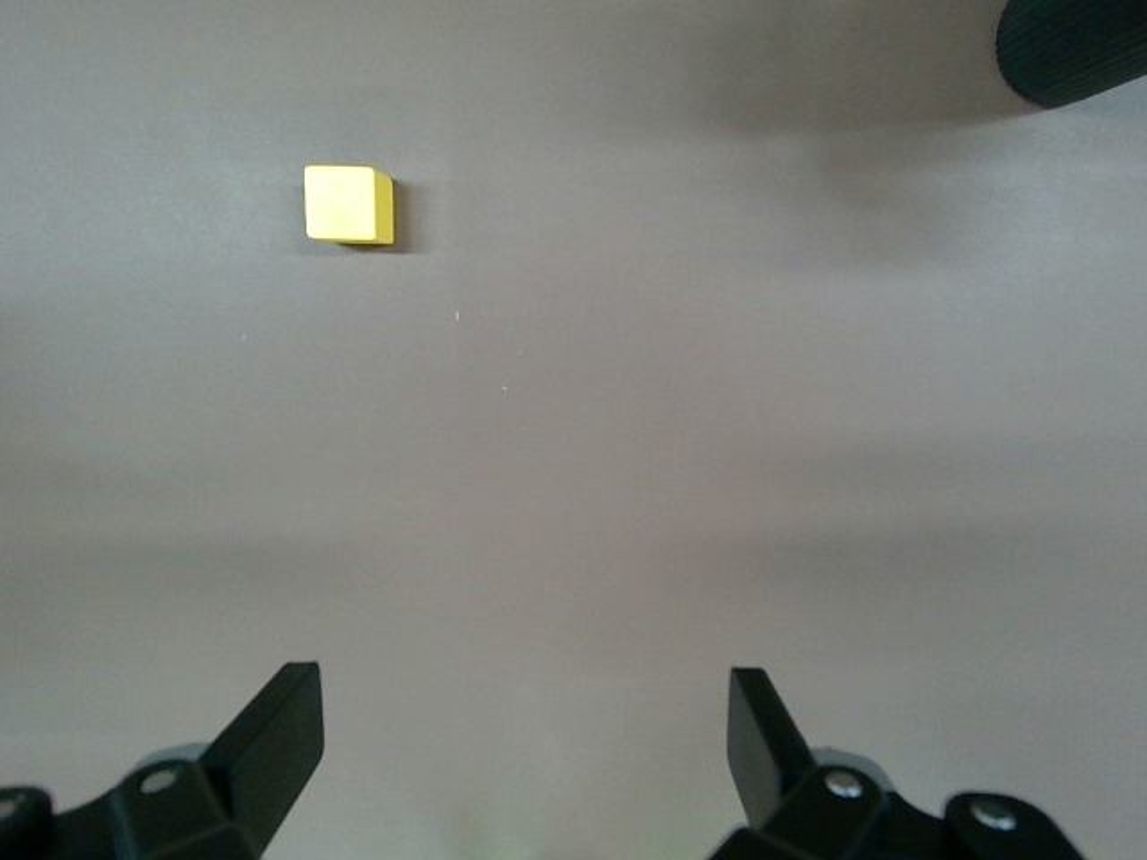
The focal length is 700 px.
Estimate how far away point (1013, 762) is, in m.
0.61
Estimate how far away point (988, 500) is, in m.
0.57
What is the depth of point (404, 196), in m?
0.53
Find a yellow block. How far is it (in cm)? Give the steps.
Position in the image: (348, 197)
Edges: (305, 205), (393, 205)
Apparent size = 393 - 305 = 88 px
Actual size ≈ 6.2 cm
Depth = focal length * actual size / apparent size = 700 * 6.2 / 88 = 49.3 cm
